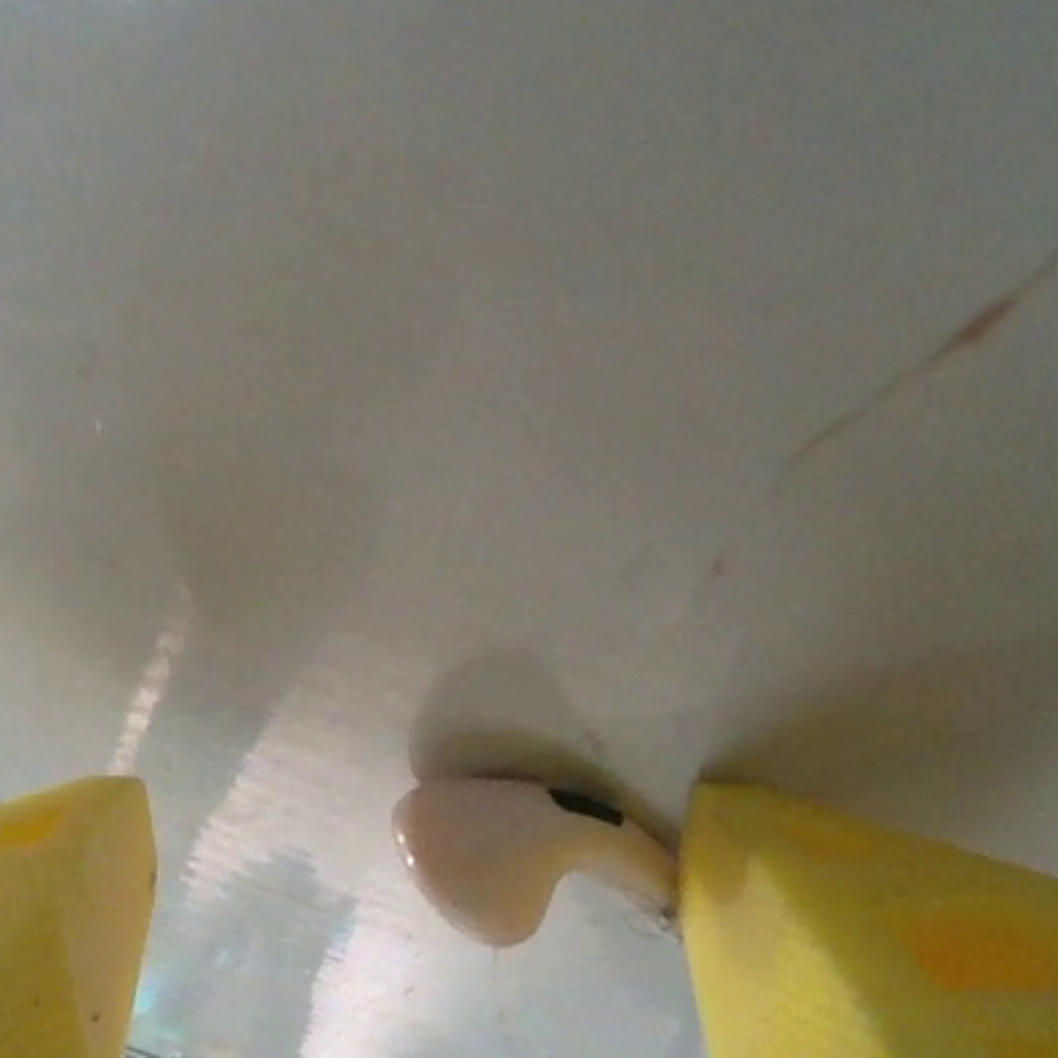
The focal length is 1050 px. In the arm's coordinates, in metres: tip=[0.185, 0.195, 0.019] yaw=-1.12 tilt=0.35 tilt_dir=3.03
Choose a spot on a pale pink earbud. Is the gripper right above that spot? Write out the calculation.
Pale pink earbud: at (489, 846)
Going straight down, the gripper lands at: (420, 813)
Gap right in the image ≈ 0.007 m
Gap up in the image ≈ 0.008 m (measured parallel to the ground, though from here the point appears below the landing spot)
Image right, in the arm's axes = (cos(yaw), sin(yaw)) = (cos(-1.12), sin(-1.12)) = (0.436, -0.900)
Image up, in the arm's axes = (-sin(yaw), cos(yaw)) = (0.900, 0.436)
Move = gap right × image right + gap up × image up = 0.007 × (0.436, -0.900) + 0.008 × (0.900, 0.436) = (0.010, -0.003) m
Goal = tip + move = (0.185, 0.195) + (0.010, -0.003) = (0.195, 0.192) m
Distance to move = √(0.010² + (-0.003)²) = 0.010 m
Lined up (within 0.02 m)? 0.010 < 0.02, so yes
